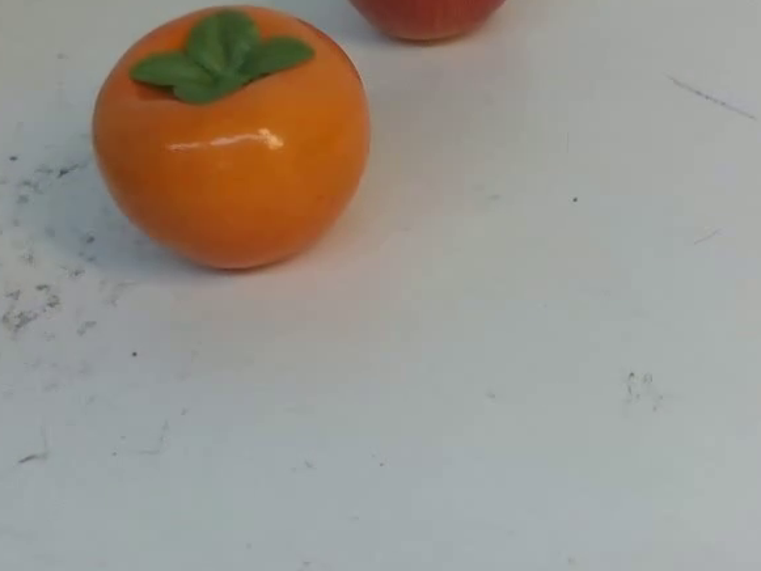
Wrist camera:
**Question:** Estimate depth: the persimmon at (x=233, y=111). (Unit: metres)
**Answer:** Around 0.334 metres

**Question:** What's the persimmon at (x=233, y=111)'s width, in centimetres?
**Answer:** Around 8.0 centimetres

